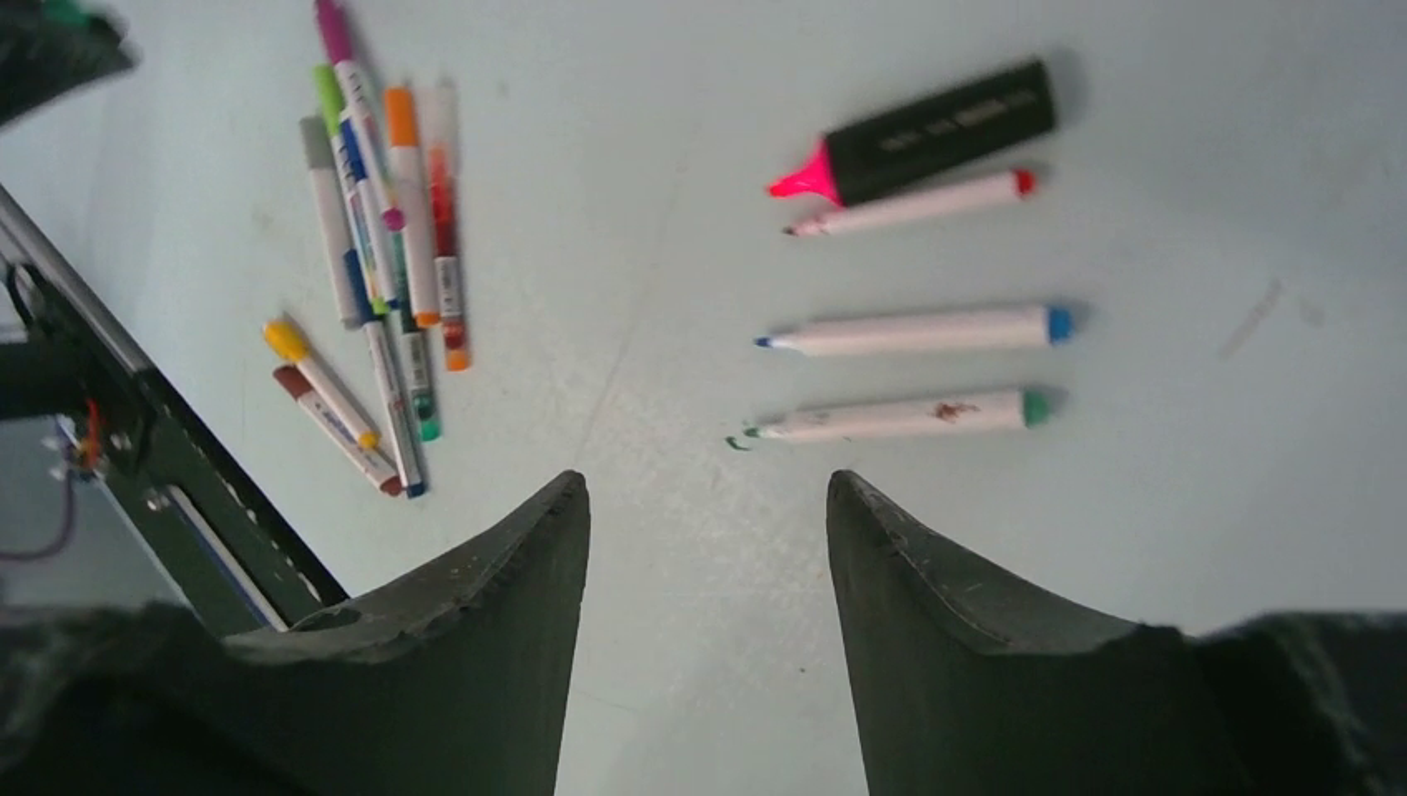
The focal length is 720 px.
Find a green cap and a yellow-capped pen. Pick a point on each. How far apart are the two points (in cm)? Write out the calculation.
Green cap: at (324, 78), depth ≈ 38.7 cm
Yellow-capped pen: at (286, 340), depth ≈ 43.2 cm
Difference in the image plane ≈ 14.8 cm
Depth difference = 43.2 - 38.7 = 4.5 cm
Total distance = √(difference in the image plane² + depth difference²) = √(14.8² + 4.5²) = 15.5 cm
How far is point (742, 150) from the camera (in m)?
0.28
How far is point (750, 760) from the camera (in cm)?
31.6
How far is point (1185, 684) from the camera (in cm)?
4.0
